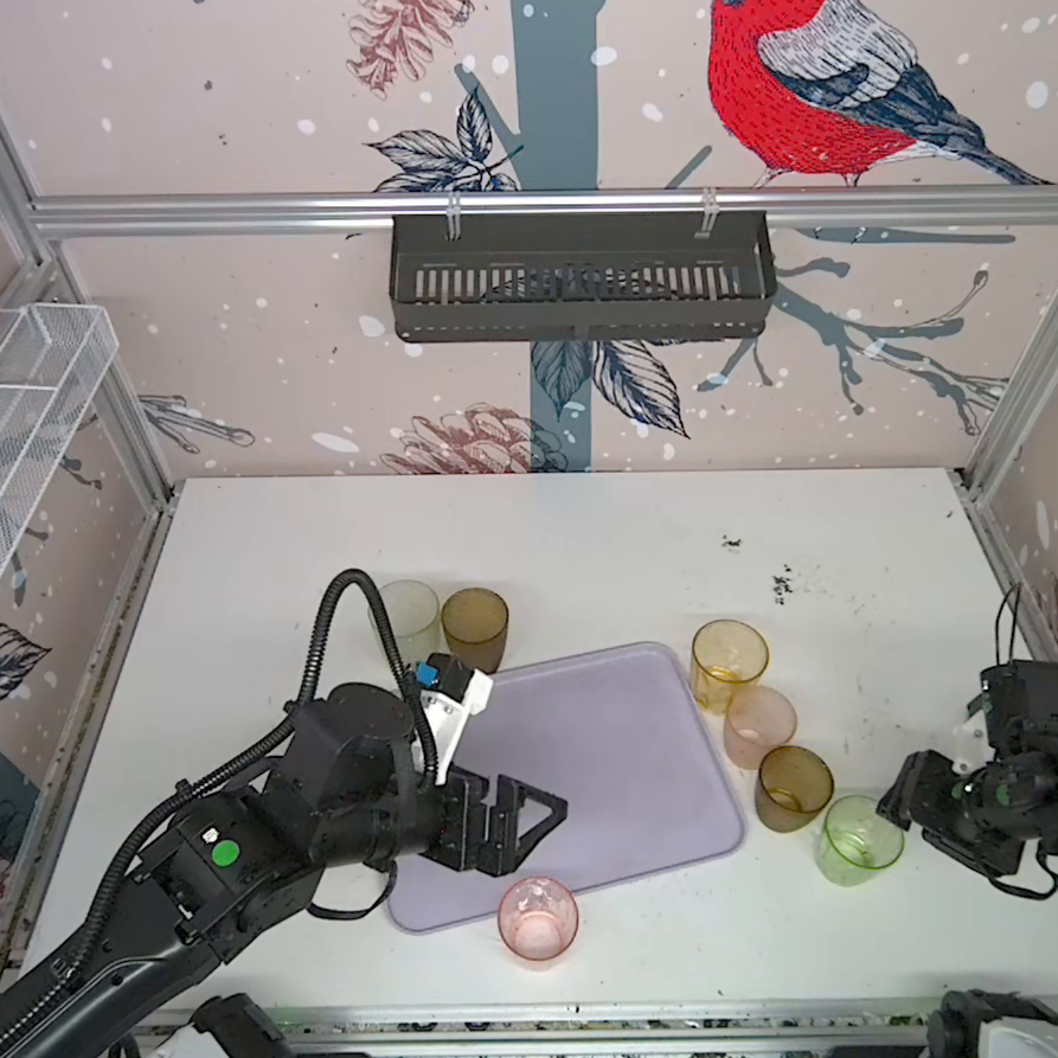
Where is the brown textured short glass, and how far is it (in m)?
(794, 783), 0.894 m
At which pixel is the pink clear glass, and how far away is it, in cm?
(538, 922), 83.8 cm
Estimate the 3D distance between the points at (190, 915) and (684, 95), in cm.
86.2
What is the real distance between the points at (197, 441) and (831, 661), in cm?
88.3
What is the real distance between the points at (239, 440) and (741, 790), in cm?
81.0
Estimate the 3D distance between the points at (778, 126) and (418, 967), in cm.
93.1
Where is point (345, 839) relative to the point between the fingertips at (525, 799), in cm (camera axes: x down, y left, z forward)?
-1.3, 11.7, -13.9
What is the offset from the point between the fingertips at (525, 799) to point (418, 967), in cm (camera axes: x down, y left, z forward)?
20.1, 10.3, 13.5
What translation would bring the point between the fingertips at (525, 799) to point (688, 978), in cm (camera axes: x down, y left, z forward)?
19.9, -15.3, 11.0
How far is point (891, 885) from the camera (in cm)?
86.4
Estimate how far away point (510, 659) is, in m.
1.027
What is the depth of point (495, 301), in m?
1.058
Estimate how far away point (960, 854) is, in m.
0.720
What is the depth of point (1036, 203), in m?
0.935
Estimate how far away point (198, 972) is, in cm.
47.6
